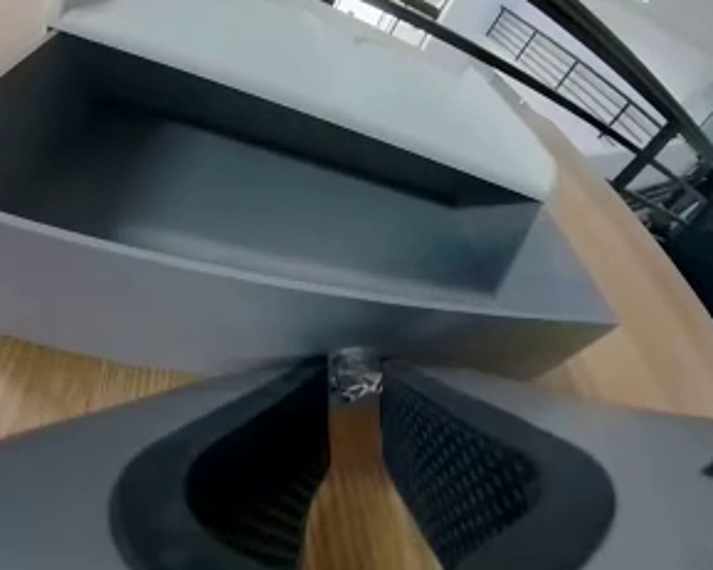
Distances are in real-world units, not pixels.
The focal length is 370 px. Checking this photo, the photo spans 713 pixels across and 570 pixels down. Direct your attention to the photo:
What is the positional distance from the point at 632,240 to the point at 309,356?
1.823 ft

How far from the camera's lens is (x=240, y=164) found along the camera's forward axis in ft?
0.549

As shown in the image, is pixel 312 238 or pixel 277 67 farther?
pixel 312 238

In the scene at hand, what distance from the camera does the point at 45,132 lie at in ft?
0.371

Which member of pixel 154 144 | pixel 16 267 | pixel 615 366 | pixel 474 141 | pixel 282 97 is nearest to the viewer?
pixel 16 267

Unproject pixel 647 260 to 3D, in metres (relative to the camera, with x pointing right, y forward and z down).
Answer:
(0.412, 0.461, -0.013)

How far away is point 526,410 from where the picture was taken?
0.076 m

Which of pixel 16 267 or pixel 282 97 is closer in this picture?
pixel 16 267

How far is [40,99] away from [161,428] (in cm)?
12.8

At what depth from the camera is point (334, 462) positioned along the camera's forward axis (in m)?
0.139

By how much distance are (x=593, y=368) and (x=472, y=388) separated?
0.212 m

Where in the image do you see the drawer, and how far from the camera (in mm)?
(223, 213), 151 mm

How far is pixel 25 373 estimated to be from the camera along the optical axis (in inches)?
3.96

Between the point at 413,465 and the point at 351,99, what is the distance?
13.5 cm

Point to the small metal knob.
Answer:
(356, 371)

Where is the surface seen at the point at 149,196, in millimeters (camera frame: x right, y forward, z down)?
(-86, 140, -33)

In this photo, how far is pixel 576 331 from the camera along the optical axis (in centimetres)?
14.5

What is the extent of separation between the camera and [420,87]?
0.627ft

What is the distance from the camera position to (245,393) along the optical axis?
0.092 meters
